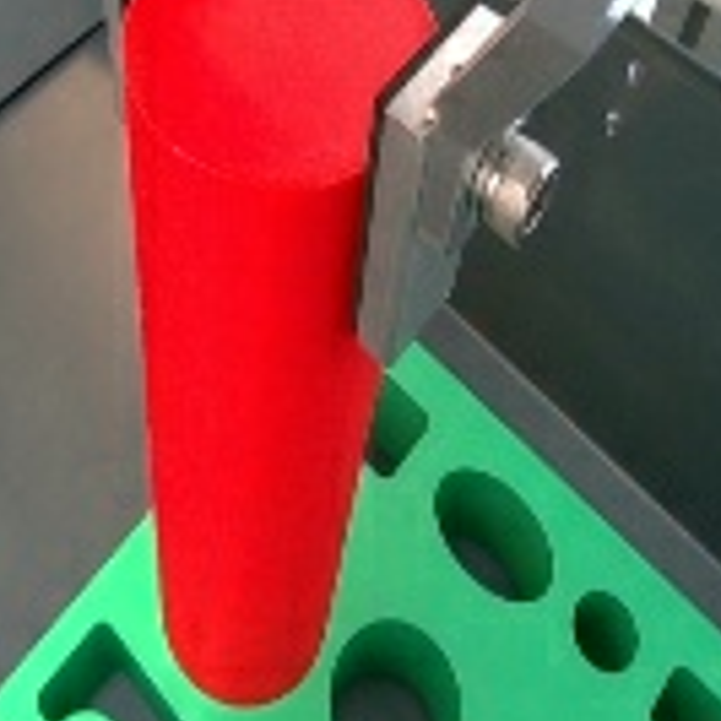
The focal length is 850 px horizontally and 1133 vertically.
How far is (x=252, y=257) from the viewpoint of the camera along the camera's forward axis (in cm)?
12.9

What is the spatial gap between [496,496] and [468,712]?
0.082 meters

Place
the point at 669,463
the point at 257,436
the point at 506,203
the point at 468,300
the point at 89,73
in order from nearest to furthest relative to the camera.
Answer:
the point at 506,203 < the point at 257,436 < the point at 669,463 < the point at 468,300 < the point at 89,73

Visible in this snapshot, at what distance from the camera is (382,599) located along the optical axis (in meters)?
0.359

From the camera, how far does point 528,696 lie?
34.9cm

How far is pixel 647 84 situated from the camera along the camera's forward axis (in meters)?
0.369

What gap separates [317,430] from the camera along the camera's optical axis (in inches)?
6.33

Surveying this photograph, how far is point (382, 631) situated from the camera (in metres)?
0.364

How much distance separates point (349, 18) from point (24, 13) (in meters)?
0.466

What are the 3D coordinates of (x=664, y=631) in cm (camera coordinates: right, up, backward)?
(12.3, -8.3, -36.8)

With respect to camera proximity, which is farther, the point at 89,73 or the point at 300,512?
the point at 89,73

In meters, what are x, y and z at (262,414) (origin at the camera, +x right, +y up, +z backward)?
(-0.018, -0.007, -0.153)

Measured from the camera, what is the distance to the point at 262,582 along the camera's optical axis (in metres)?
0.189

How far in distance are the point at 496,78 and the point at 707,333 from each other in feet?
1.019

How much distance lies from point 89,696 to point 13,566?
0.067m

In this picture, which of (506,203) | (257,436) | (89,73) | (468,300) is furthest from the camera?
(89,73)

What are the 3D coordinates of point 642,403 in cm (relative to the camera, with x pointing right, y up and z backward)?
(13.4, -1.6, -43.2)

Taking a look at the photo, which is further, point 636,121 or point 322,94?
point 636,121

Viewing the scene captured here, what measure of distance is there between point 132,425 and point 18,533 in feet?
0.236

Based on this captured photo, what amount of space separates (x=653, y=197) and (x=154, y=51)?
0.300 metres

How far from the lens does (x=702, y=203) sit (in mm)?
372

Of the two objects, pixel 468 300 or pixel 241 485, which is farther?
pixel 468 300

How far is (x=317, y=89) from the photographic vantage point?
13.0cm
